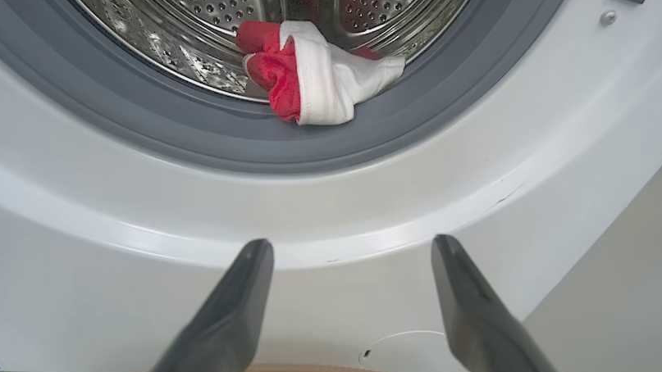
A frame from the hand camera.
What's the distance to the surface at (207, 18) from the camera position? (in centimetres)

56.9 centimetres from the camera.

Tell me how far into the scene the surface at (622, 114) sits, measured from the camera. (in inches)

The depth is 9.4 inches.

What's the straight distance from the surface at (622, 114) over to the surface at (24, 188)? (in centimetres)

Roughly 38.3 centimetres in a straight line.

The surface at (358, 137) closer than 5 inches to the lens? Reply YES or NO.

NO

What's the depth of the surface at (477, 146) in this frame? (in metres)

0.270 metres.

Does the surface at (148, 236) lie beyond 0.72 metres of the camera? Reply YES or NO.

NO

